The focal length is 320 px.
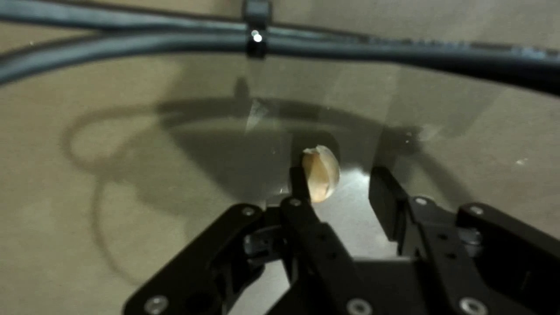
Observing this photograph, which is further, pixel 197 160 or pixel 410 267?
pixel 197 160

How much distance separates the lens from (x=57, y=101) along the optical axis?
18.3 cm

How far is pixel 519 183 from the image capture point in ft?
0.532

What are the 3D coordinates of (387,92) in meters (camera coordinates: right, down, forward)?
(0.052, -0.032, 0.158)

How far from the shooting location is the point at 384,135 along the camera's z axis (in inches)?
6.47

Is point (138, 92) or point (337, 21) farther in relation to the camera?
point (138, 92)

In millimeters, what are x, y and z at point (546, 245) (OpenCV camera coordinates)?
(82, 27, 100)

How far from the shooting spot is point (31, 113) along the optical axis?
187 millimetres

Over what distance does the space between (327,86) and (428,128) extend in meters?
0.055

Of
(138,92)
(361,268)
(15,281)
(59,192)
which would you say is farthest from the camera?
(15,281)

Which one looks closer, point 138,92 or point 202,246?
point 202,246

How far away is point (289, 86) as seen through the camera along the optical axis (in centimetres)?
16.3

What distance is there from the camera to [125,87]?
0.175 meters

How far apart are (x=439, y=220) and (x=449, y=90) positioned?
70mm

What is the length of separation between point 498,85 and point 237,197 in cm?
14.4

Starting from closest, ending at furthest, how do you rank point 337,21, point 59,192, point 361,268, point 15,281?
1. point 361,268
2. point 337,21
3. point 59,192
4. point 15,281

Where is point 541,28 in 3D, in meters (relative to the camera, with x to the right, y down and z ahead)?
(0.113, -0.056, 0.140)

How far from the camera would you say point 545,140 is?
154 millimetres

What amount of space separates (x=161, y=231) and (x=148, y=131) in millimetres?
65

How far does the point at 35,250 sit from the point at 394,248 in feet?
0.784

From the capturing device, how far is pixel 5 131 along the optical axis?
0.193m

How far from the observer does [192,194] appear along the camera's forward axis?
191 mm

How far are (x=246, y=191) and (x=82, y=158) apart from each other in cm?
10.2
